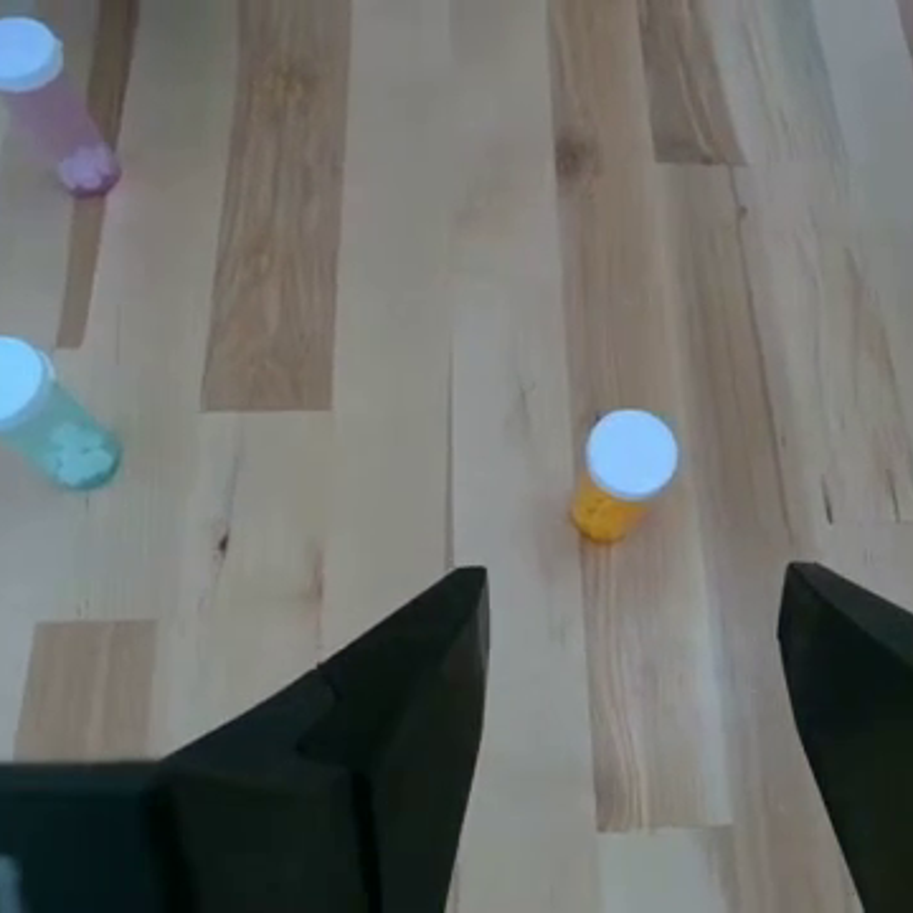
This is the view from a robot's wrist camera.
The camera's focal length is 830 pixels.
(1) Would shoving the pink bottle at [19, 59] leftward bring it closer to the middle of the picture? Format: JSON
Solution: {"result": "no"}
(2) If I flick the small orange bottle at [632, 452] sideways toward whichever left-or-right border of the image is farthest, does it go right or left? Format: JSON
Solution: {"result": "left"}
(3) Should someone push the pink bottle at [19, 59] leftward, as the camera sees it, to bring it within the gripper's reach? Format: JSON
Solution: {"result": "no"}
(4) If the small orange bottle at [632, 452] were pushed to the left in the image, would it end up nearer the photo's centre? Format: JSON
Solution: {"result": "yes"}
